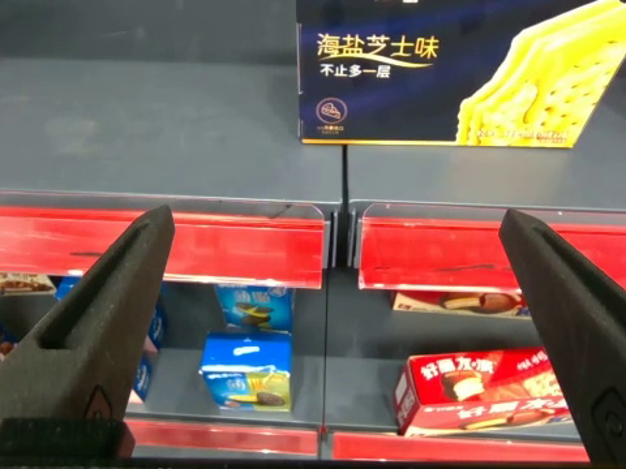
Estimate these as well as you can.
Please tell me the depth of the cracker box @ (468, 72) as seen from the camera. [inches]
Roughly 8.7 inches from the viewpoint.

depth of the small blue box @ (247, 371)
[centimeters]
It's 45.9 centimeters away.

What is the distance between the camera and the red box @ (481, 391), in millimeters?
It's 464 millimeters away.

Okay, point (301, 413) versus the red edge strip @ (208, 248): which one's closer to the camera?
That's the red edge strip @ (208, 248).

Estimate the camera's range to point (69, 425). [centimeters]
I'd say 6.1 centimeters.

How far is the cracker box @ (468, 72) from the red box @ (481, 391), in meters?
Close to 0.367 meters.

